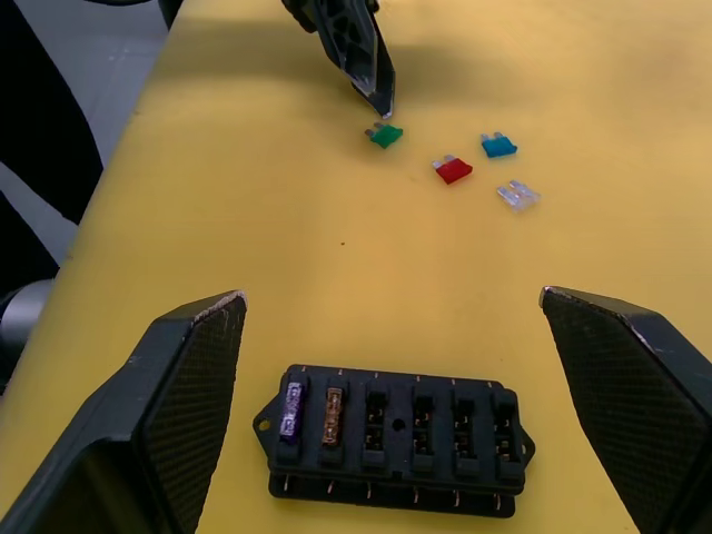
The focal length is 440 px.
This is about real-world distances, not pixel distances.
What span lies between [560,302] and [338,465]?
0.093 m

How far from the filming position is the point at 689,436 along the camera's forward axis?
0.195 feet

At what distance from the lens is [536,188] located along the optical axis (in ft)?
0.820

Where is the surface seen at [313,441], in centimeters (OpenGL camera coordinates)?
(-1.4, -6.0, -15.2)

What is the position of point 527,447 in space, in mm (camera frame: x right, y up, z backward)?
(68, -70, -168)

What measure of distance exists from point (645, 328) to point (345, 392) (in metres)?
0.108

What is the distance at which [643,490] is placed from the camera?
0.069 m

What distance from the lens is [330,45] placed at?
0.253 meters

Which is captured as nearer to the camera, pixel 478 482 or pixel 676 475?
pixel 676 475

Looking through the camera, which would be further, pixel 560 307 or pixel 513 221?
pixel 513 221

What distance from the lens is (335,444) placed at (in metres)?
0.148

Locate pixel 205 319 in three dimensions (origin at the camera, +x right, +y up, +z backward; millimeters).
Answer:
(-26, -9, -77)

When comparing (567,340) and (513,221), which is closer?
(567,340)

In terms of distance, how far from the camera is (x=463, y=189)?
0.246 meters

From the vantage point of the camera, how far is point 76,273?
217 millimetres

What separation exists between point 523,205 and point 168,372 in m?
0.222

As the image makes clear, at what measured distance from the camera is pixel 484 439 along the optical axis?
0.152m

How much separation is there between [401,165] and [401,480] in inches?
6.71

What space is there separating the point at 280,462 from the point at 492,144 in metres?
0.210

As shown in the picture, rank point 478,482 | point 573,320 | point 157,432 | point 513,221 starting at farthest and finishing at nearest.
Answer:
point 513,221 → point 478,482 → point 573,320 → point 157,432

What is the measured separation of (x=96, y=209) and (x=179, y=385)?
213 millimetres

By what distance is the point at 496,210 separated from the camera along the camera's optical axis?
9.42 inches

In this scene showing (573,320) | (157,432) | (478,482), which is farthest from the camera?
(478,482)
